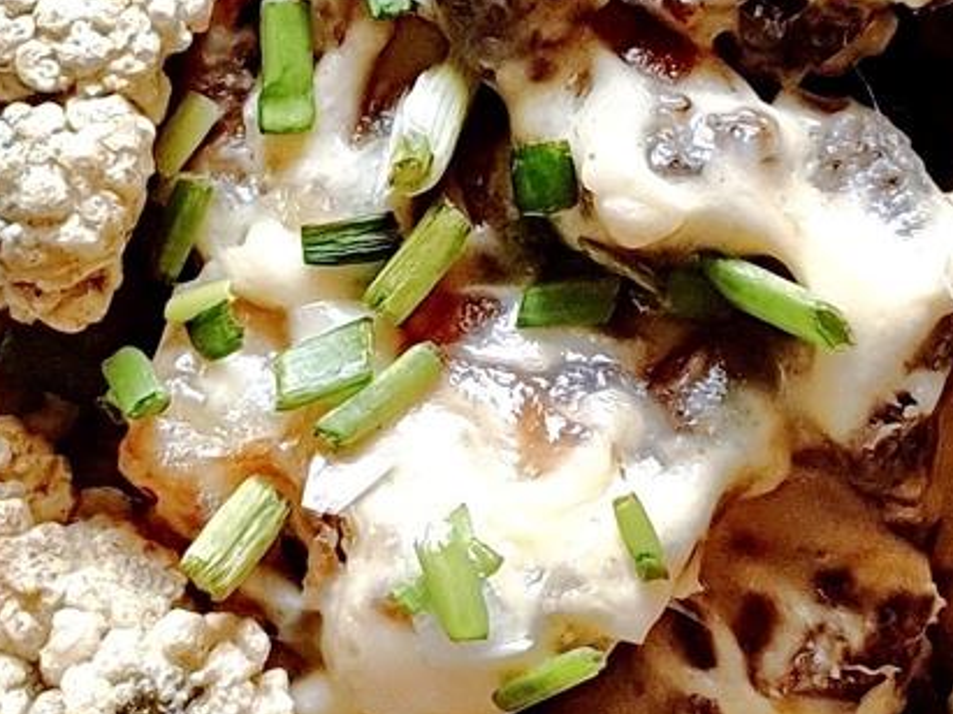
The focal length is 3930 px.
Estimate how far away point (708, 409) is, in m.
0.376
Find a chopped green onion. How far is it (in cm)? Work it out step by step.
Position in the image: (777, 302)
Opposite edges: (703, 260), (849, 339)
Apparent span = sqrt((849 - 703)**2 + (339 - 260)**2) = 166 px
True span ~ 1.6 cm
Distance = focal length * true span / apparent span = 3930 * 1.6 / 166 = 37.9 cm
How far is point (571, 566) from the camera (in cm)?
36.6
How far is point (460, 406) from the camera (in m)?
0.376
